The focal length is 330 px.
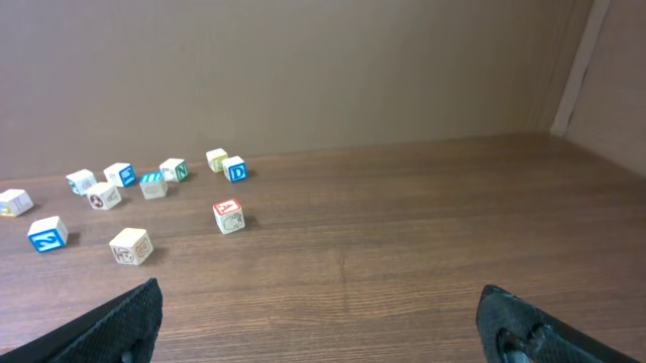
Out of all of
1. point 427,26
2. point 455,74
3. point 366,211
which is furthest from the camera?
point 455,74

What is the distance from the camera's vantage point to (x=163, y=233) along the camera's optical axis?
43.3 cm

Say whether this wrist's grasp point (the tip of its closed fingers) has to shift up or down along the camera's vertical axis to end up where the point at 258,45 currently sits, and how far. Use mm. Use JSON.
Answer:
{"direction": "up", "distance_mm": 257}

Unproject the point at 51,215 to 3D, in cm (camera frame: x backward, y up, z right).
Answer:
(-48.7, -5.2, -40.3)

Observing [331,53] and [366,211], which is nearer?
[366,211]

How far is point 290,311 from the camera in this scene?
0.315m

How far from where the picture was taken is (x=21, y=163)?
59.5 centimetres

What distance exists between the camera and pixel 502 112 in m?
0.638

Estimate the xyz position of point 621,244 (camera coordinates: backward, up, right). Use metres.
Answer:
(-0.371, -0.073, 0.345)

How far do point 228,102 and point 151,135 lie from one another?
157 millimetres

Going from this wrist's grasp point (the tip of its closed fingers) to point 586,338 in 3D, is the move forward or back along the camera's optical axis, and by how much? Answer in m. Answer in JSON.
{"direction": "back", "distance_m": 0.031}

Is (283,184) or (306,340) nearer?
(306,340)

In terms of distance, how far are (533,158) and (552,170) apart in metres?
0.045

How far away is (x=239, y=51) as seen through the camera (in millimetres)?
539

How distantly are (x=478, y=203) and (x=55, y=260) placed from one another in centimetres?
55.4

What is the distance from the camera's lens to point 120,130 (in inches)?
23.01

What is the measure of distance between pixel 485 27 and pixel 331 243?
1.510 ft

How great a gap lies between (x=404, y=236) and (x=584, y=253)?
0.196 meters

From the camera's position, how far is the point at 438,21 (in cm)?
54.5

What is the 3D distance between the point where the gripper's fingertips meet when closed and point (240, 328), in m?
0.241

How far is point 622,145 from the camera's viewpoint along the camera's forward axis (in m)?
0.529

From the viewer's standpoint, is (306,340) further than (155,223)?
No

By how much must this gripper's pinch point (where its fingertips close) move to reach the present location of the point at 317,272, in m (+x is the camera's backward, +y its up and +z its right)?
(-0.263, -0.066, -0.003)

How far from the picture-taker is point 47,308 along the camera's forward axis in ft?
1.086

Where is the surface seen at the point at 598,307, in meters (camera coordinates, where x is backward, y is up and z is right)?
(-0.300, -0.117, 0.257)

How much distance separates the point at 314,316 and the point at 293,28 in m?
0.437

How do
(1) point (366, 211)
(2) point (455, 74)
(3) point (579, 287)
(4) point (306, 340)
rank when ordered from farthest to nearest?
(2) point (455, 74) > (1) point (366, 211) > (3) point (579, 287) > (4) point (306, 340)
